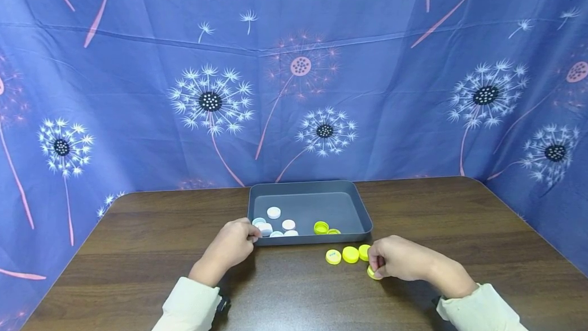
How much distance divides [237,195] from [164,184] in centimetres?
20.6

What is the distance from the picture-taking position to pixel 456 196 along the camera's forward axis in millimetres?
714

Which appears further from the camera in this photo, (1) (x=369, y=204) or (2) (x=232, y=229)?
(1) (x=369, y=204)

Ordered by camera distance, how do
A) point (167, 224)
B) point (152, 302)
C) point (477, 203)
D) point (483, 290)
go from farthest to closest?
1. point (477, 203)
2. point (167, 224)
3. point (152, 302)
4. point (483, 290)

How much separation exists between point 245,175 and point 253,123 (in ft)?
0.564

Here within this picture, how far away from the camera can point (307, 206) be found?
0.667 meters

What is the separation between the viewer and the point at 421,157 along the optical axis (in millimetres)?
732

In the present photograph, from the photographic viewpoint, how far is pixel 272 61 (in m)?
0.521

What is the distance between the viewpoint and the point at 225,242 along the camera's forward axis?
450 mm

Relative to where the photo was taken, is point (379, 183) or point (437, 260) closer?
point (437, 260)

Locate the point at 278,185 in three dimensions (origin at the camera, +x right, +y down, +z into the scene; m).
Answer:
(-0.045, 0.062, 0.745)

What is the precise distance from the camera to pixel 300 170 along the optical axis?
0.725 m

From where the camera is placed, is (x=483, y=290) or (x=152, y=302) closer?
(x=483, y=290)

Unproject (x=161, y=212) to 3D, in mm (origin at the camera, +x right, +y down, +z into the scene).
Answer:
(-341, 134, 656)

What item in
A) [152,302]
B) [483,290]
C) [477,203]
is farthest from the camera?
[477,203]

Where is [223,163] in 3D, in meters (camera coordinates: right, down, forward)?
(-0.183, -0.007, 0.670)

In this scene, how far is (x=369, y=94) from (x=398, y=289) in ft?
1.415

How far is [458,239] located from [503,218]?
16.0 cm

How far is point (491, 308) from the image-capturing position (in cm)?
34.9

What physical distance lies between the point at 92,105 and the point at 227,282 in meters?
0.503

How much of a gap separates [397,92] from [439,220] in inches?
13.62

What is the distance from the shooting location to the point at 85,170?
0.590m

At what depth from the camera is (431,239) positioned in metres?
0.586
